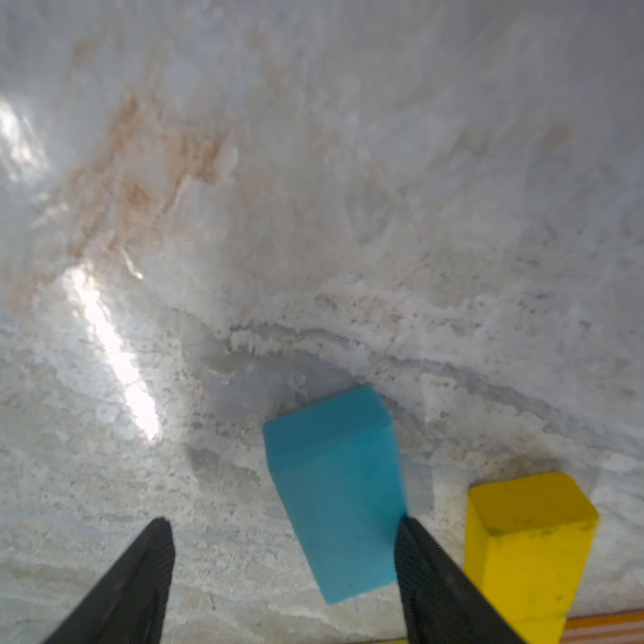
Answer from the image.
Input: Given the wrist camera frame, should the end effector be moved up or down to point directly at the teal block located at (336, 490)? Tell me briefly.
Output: Up, in its own frame.
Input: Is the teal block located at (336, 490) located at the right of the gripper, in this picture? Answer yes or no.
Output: Yes.
